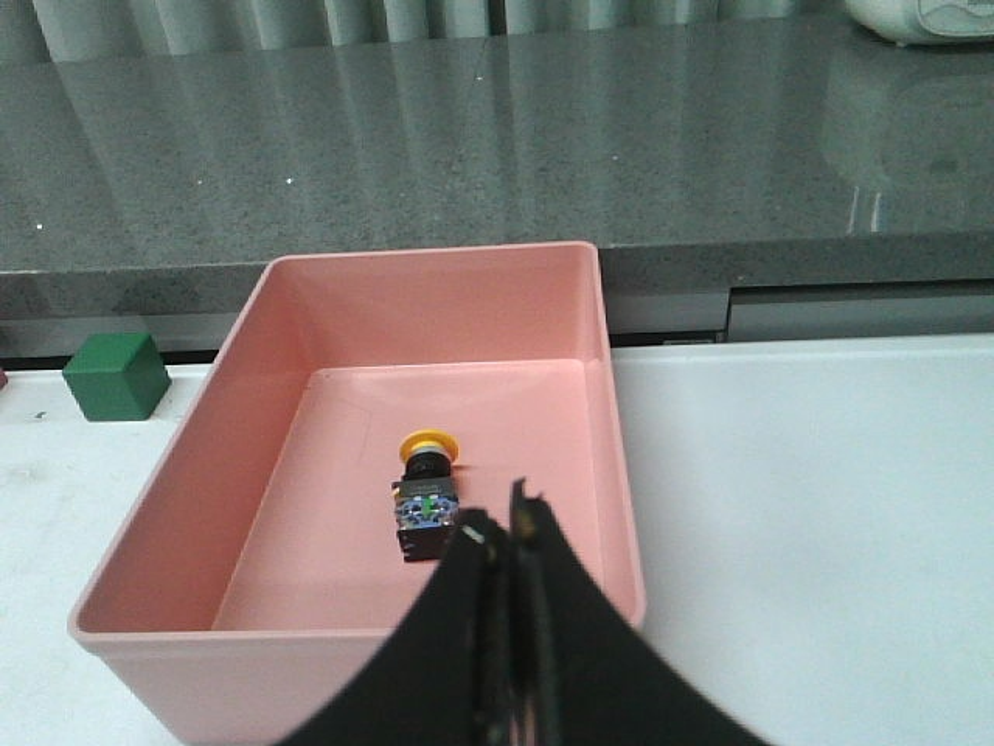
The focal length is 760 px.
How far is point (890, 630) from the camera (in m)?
0.399
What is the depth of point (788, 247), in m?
0.549
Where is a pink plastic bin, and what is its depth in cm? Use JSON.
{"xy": [253, 578], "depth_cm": 44.8}
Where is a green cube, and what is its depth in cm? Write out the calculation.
Pixel: (115, 376)
Edge pixels: (116, 333), (116, 420)
Apparent span = 420 - 333 = 87 px
True span ~ 6.6 cm
Depth = focal length * true span / apparent span = 760 * 6.6 / 87 = 57.7 cm
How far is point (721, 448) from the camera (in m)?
0.510
